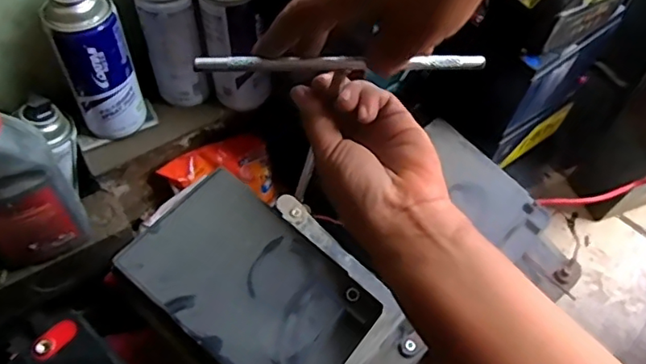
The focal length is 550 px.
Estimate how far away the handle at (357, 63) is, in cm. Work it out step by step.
Edges: (192, 63), (485, 63)
Physical span ≈ 18.0 cm
Span in pixels = 485 − 192 = 293 px
Depth = focal length × physical span ÷ span in pixels = 550 × 18.0 ÷ 293 = 33.8 cm
